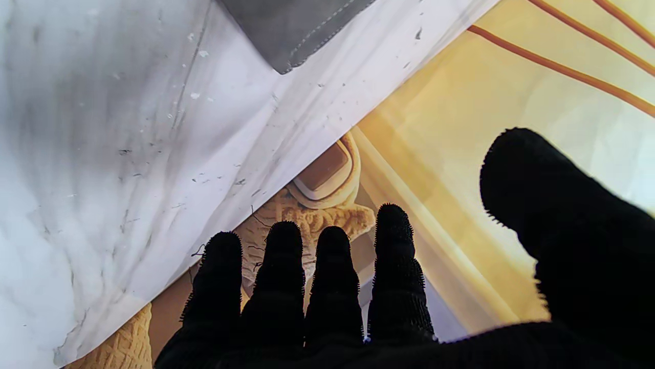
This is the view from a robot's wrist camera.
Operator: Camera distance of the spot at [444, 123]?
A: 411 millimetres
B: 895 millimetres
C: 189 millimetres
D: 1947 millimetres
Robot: A
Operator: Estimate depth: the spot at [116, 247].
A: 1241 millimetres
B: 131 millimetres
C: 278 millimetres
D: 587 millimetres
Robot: C
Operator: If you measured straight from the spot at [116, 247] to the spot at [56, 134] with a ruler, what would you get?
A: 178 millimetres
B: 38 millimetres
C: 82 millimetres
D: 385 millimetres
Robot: A
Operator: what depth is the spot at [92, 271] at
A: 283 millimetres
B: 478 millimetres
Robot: A
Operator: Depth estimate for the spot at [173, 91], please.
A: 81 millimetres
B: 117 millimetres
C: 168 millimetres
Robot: C
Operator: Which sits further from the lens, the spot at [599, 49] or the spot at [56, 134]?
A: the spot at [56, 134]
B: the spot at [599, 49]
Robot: B
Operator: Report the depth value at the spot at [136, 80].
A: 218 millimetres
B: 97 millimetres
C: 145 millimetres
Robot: C
